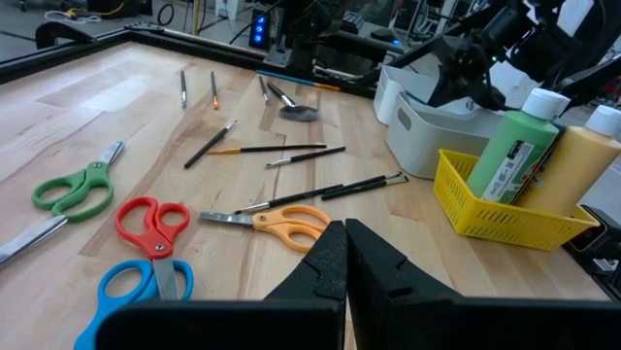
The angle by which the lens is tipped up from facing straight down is 58°.
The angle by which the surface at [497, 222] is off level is 80°.
